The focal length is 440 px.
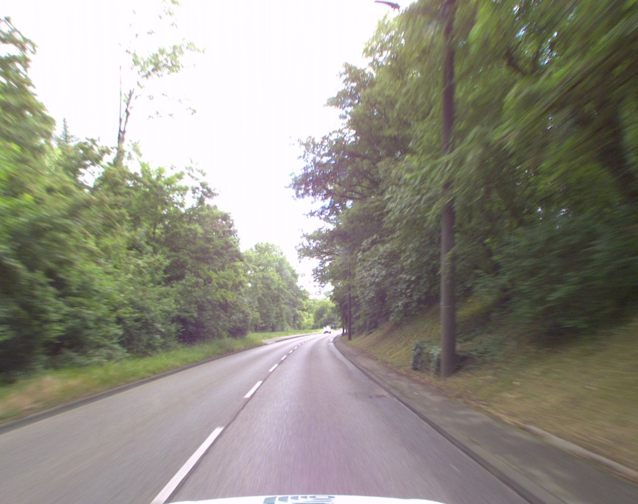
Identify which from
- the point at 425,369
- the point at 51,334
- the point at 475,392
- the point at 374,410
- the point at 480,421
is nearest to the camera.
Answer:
the point at 480,421

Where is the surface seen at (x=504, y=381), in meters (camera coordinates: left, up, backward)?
(-3.62, -2.56, -8.64)

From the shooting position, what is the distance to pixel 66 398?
8.36 meters

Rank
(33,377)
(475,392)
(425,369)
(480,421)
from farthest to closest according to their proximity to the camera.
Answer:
1. (425,369)
2. (33,377)
3. (475,392)
4. (480,421)

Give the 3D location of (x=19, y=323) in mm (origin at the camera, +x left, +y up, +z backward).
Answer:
(7011, -1641, -9793)

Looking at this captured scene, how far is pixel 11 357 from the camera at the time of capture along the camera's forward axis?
956cm

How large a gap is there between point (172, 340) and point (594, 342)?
16.2m

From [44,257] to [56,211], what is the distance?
0.93 meters

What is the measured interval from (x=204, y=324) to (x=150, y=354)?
6.77 m

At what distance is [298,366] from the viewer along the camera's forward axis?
17.7 metres

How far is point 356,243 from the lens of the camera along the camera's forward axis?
27319mm

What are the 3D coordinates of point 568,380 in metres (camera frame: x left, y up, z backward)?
(-3.99, -2.07, -7.12)

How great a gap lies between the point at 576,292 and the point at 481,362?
2570 mm

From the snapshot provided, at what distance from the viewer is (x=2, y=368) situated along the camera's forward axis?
32.6 ft

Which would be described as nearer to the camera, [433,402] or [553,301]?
[433,402]

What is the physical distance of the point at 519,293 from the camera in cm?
917

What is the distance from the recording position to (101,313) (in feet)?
42.5

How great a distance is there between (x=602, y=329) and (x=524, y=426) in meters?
2.88

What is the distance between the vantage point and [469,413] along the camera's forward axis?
6.88 m

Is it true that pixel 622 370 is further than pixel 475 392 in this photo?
No

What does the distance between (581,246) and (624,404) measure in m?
4.06

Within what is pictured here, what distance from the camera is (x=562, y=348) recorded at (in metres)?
8.41

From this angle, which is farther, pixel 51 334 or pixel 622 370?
pixel 51 334
